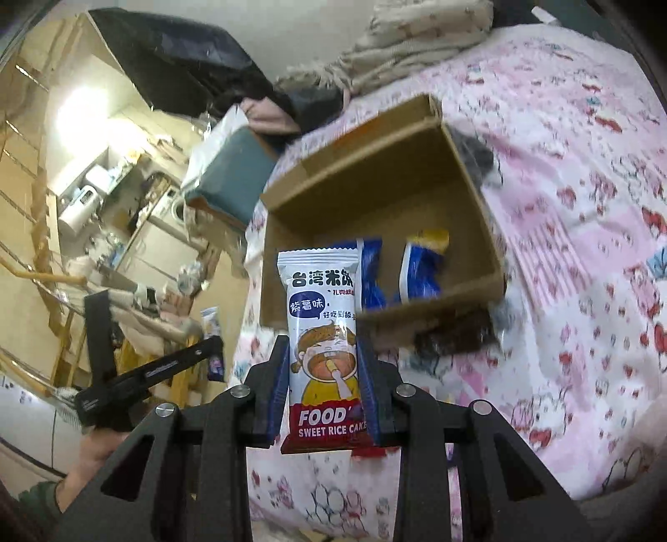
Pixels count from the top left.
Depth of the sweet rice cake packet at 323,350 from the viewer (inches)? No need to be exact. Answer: 4 in or so.
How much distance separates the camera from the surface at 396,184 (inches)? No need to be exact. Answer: Its depth is about 13 in.
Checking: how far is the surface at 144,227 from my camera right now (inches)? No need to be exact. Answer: That's 88 in.
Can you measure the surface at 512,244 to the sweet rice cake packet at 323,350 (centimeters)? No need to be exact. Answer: That's roughly 27 cm.
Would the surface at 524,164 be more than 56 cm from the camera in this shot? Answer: no
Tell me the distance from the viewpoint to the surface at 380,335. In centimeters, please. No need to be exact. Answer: The surface at 380,335 sits about 31 cm away.
